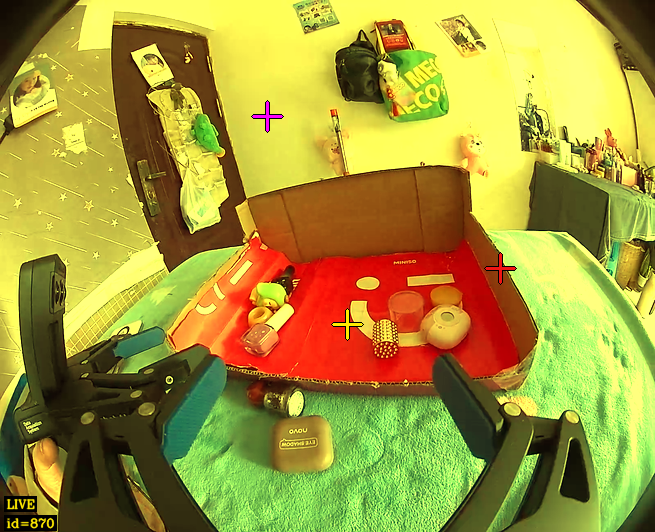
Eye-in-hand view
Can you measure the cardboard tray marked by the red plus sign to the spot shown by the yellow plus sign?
0.18 meters
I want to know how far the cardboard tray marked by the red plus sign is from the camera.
0.20 meters
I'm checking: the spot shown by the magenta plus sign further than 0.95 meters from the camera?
yes
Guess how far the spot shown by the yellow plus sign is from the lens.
0.28 meters
